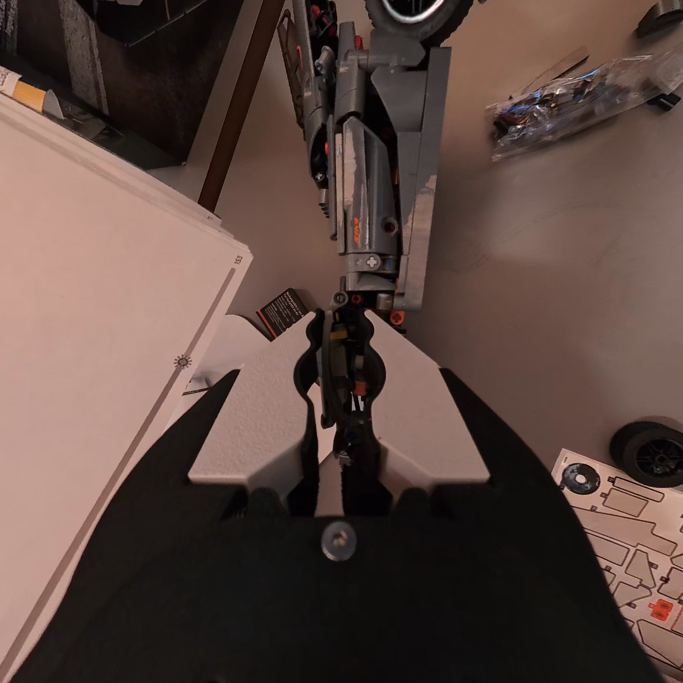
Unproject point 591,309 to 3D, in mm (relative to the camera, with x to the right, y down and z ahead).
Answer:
(181, -23, 207)

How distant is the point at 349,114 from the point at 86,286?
12.6 cm

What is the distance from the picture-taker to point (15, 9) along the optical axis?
5.91 inches

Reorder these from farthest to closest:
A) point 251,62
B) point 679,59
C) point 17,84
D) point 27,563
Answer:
point 251,62 → point 679,59 → point 17,84 → point 27,563

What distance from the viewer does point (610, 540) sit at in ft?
0.719

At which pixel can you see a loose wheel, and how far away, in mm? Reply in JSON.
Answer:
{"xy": [648, 453], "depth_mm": 197}

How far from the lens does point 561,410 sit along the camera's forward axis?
8.61 inches

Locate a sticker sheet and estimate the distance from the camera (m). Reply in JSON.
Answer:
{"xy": [628, 536], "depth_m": 0.216}

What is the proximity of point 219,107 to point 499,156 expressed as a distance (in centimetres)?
24.7

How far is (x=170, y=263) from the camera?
4.96 inches

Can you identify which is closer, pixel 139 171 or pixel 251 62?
pixel 139 171

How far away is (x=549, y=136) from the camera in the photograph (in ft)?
0.646

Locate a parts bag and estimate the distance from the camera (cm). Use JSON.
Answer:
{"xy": [576, 103], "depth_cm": 18.6}

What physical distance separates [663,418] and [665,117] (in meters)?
0.202

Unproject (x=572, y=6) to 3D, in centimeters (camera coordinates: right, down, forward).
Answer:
(15.5, -22.5, 19.2)

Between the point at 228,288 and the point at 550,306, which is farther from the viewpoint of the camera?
the point at 550,306

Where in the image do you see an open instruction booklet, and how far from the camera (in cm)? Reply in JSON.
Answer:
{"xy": [92, 295], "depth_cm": 11.0}

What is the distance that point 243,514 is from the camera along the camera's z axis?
6.2 centimetres

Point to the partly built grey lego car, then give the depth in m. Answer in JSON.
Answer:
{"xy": [373, 177], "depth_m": 0.122}

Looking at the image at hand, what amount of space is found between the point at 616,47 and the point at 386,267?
0.233 m

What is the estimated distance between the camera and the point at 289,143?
9.83 inches

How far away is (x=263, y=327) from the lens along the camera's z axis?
275 mm
